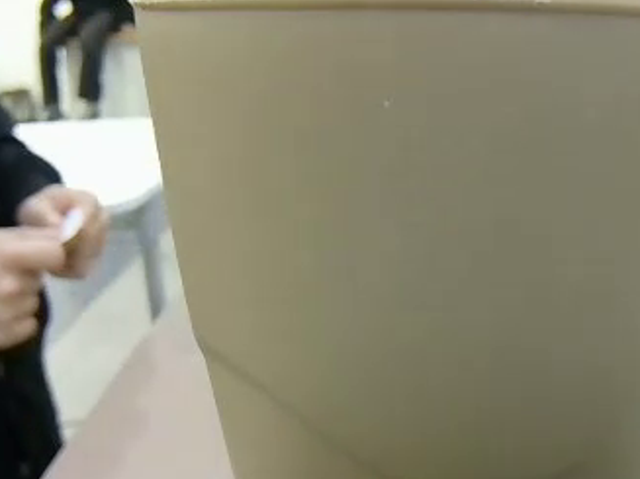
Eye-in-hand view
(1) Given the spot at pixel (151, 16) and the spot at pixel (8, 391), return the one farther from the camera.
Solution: the spot at pixel (8, 391)
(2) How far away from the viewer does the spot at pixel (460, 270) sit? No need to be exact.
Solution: about 6 centimeters
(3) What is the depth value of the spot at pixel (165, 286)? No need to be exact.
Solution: about 123 centimeters
